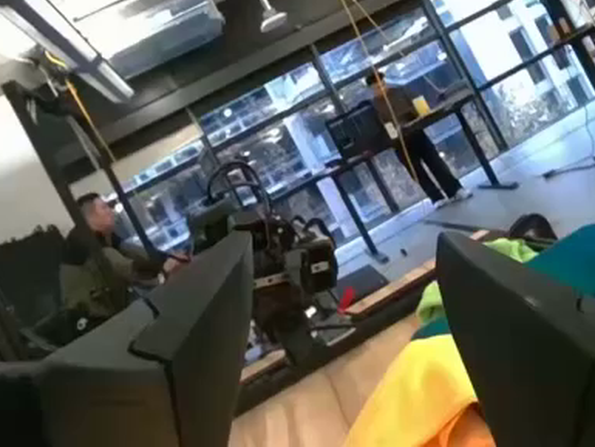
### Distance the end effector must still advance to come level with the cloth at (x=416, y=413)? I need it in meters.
0.221m

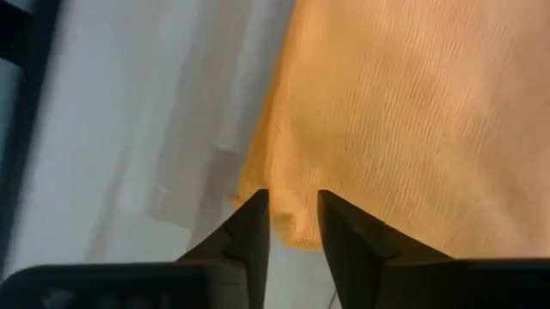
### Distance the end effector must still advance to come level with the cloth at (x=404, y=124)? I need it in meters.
0.040m

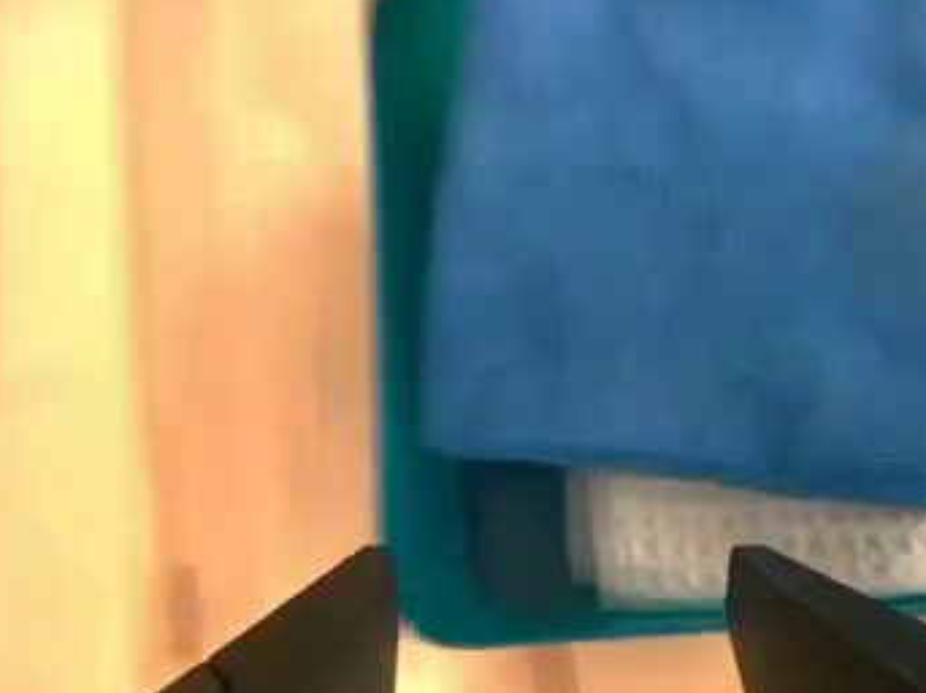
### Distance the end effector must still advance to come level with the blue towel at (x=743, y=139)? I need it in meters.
0.131m

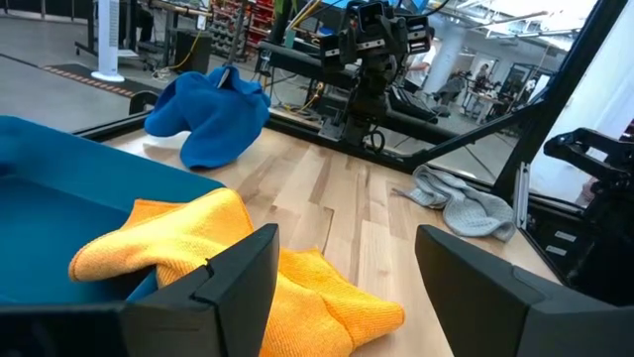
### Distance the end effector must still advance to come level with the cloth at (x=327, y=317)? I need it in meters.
0.122m

